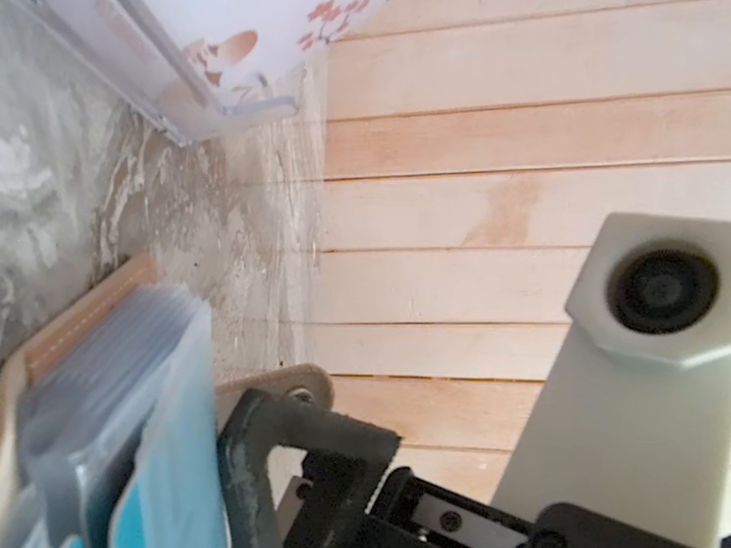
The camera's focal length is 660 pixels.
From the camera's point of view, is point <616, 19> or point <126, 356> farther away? Point <616, 19>
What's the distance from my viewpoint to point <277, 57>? 0.168 m
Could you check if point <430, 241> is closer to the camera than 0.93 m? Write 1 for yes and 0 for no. 1
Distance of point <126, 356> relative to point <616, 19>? 0.703 m
